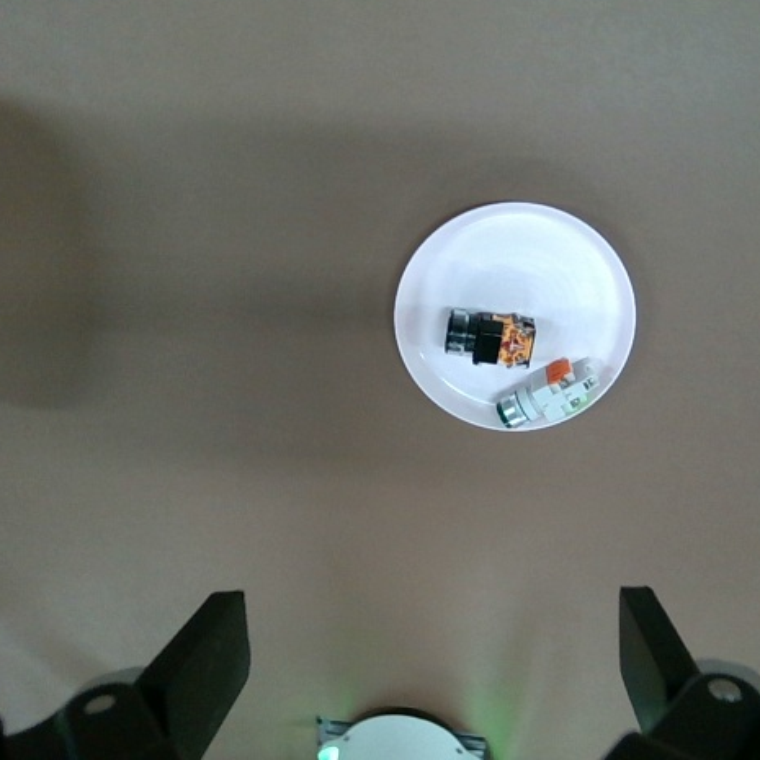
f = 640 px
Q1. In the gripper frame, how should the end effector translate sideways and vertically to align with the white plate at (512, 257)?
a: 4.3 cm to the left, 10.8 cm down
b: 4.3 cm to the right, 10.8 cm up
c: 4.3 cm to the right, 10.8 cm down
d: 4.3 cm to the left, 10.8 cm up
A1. b

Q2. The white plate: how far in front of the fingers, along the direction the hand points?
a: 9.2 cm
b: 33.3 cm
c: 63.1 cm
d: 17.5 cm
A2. b

